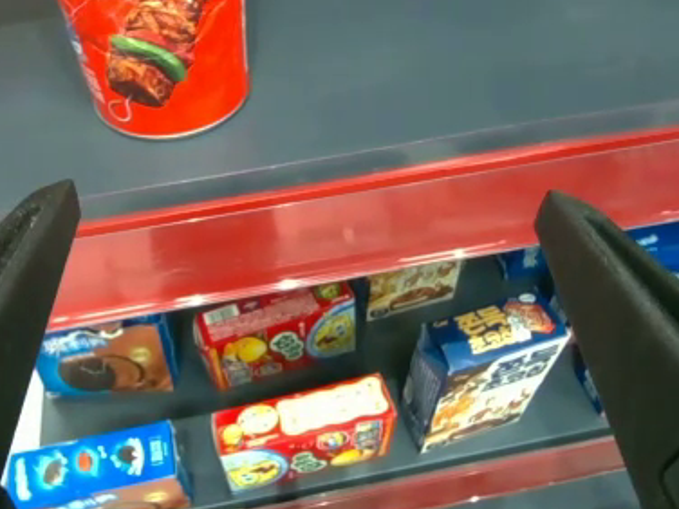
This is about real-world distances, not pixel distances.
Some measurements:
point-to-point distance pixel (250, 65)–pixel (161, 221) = 95 millimetres
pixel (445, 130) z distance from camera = 238 millimetres
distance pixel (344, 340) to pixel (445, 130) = 375 millimetres
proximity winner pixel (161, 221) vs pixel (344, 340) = Pixel (161, 221)
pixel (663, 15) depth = 292 millimetres
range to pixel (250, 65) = 258 millimetres
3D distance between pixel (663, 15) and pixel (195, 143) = 226 millimetres
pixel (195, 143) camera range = 228 millimetres
